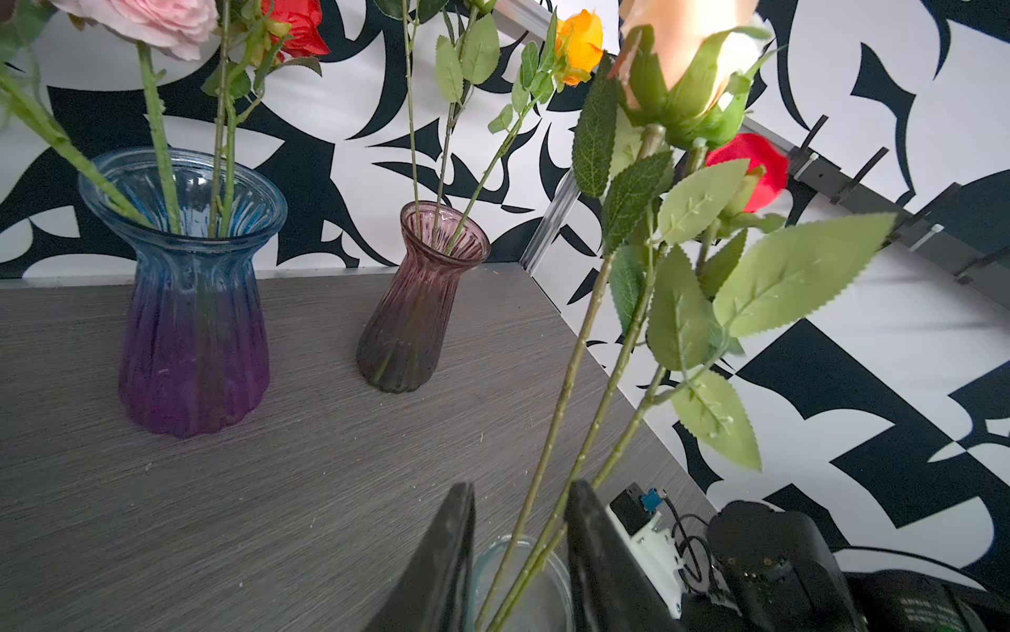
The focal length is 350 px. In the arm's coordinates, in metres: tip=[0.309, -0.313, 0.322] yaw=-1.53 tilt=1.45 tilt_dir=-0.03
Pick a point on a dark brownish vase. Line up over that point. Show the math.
Dark brownish vase: at (415, 306)
Where the gripper would land: below the image
Gap right in the image ≈ -0.038 m
Gap up in the image ≈ 0.271 m
Image right, in the arm's axes = (cos(yaw), sin(yaw)) = (cos(-1.53), sin(-1.53)) = (0.041, -0.999)
Image up, in the arm's axes = (-sin(yaw), cos(yaw)) = (0.999, 0.041)
Move = gap right × image right + gap up × image up = -0.038 × (0.041, -0.999) + 0.271 × (0.999, 0.041) = (0.269, 0.049) m
New position = tip + move = (0.309, -0.313) + (0.269, 0.049) = (0.578, -0.264) m
Distance to move = √(0.269² + 0.049²) = 0.273 m
Lined up already (within 0.02 m)? 0.273 ≥ 0.02, so no
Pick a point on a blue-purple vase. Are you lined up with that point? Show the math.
Blue-purple vase: at (197, 306)
Where the gripper would land: below the image
Gap right in the image ≈ -0.185 m
Gap up in the image ≈ 0.171 m
Image right, in the arm's axes = (cos(yaw), sin(yaw)) = (cos(-1.53), sin(-1.53)) = (0.041, -0.999)
Image up, in the arm's axes = (-sin(yaw), cos(yaw)) = (0.999, 0.041)
Move = gap right × image right + gap up × image up = -0.185 × (0.041, -0.999) + 0.171 × (0.999, 0.041) = (0.163, 0.192) m
New position = tip + move = (0.309, -0.313) + (0.163, 0.192) = (0.472, -0.121) m
Distance to move = √(0.163² + 0.192²) = 0.252 m
Lined up (within 0.02 m)? 0.252 ≥ 0.02, so no
